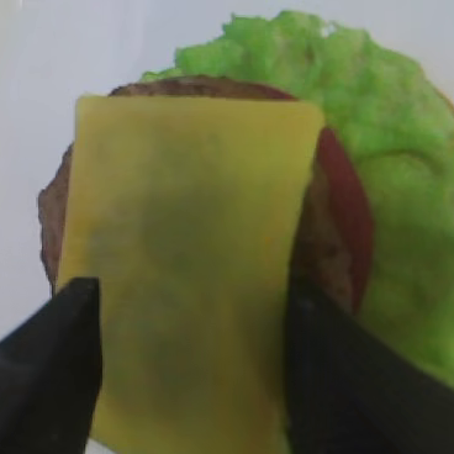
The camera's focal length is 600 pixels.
Query: L/R offset to the lettuce seen at x=397, y=217 from the tips?
Result: right by 4.7 cm
Query: Fingertips to the cheese seen at x=179, y=291: how far?
Result: 0.8 cm
Query: How far should the end effector advance along its axis to be level with the lettuce seen at x=397, y=217?
Result: 2.0 cm
Query: on the wrist cam picture how far up or down is the lettuce seen at x=397, y=217 from where the fingers aim
Result: up by 1.4 cm
